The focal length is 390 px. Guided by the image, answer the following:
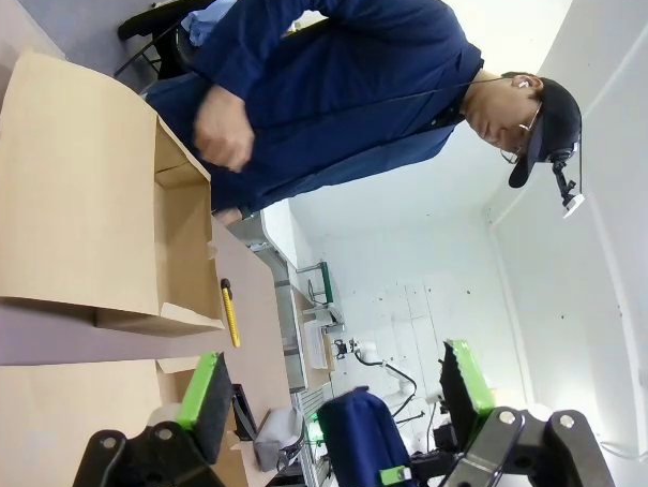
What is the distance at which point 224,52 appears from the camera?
535mm

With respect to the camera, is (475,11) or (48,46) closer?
(48,46)

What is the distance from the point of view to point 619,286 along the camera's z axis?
179.8cm

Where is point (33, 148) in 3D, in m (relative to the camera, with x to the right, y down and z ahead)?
(-0.237, -0.078, 0.248)

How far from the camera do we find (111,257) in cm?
30.0

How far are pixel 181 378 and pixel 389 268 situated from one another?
3281 mm

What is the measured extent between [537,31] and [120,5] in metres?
2.48

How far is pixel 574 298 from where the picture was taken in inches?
91.33

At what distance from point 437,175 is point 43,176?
3.22 m

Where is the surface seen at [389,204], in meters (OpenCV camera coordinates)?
(0.603, -0.362, 3.543)

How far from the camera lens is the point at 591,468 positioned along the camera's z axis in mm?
70

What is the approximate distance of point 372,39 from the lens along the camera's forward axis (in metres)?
0.61

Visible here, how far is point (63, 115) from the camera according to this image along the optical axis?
0.27 metres

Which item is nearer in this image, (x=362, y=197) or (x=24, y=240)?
(x=24, y=240)

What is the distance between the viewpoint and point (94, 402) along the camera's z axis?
24.7 cm

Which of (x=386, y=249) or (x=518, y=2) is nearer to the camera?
(x=518, y=2)

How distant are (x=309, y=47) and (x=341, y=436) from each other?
632 mm

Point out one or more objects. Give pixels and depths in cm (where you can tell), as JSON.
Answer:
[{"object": "yellow utility knife", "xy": [229, 313]}, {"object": "box", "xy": [86, 188], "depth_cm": 28.7}]
